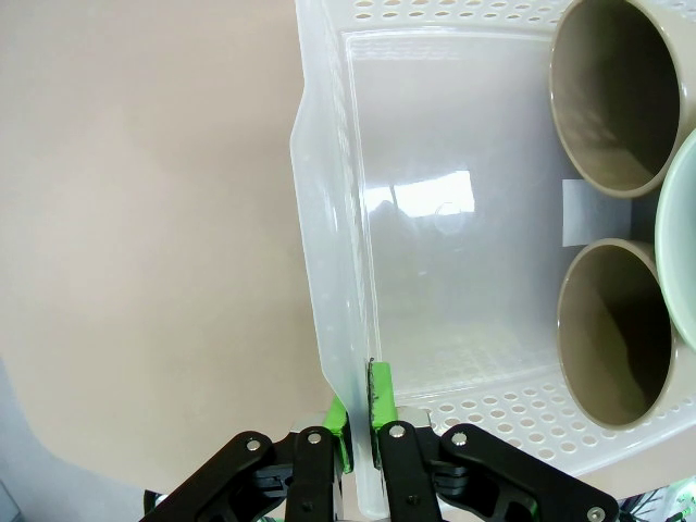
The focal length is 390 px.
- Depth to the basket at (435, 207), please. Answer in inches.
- 8.4 inches
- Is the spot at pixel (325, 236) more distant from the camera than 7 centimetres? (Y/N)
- Y
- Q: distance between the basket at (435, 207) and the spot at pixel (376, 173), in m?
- 0.038 metres
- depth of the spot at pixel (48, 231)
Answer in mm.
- 256 millimetres
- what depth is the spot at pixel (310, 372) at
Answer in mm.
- 253 millimetres
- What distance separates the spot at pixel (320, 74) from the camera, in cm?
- 10.9 centimetres
